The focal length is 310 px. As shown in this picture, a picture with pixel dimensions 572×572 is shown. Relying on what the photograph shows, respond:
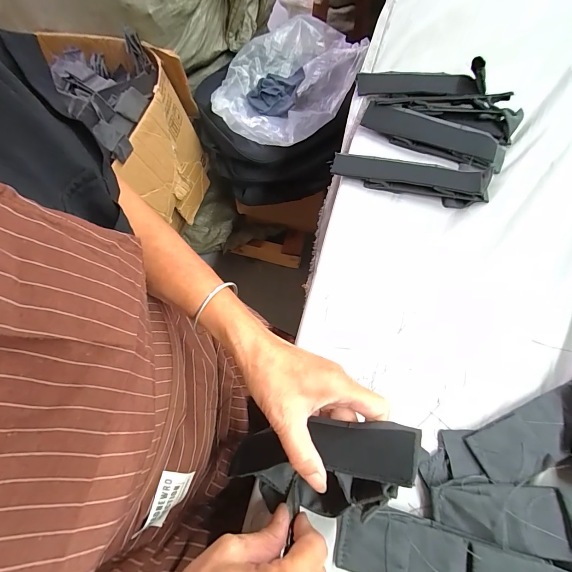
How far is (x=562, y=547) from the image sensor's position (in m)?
0.235

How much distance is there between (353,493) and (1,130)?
0.306m

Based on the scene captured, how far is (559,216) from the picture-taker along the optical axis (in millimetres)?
385

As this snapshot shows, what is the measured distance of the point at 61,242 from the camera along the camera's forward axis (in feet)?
0.545

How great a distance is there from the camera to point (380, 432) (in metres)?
0.233

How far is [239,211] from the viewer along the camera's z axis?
1100mm

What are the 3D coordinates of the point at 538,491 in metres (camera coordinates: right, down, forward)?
(0.204, 0.166, 0.252)

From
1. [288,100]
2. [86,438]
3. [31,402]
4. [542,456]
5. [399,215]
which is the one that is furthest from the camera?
[288,100]

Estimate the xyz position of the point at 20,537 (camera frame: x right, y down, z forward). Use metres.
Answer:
(-0.125, 0.119, 0.147)

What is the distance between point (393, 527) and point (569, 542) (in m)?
0.129

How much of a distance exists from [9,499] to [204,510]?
22.6 centimetres

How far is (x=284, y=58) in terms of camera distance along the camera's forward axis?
89.6cm

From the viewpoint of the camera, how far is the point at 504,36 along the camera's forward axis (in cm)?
47.6

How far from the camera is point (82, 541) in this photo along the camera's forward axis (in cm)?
16.5

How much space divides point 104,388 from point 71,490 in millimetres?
52

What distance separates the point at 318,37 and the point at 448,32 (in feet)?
1.793

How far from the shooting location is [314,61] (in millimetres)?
854

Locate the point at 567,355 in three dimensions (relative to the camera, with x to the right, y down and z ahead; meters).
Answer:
(0.275, 0.068, 0.305)

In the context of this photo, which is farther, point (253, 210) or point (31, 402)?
point (253, 210)

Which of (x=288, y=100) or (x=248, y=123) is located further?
(x=288, y=100)

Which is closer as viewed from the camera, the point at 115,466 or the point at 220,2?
the point at 115,466

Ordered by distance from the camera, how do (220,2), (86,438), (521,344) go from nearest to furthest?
(86,438) → (521,344) → (220,2)

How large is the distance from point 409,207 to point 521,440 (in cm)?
27.8
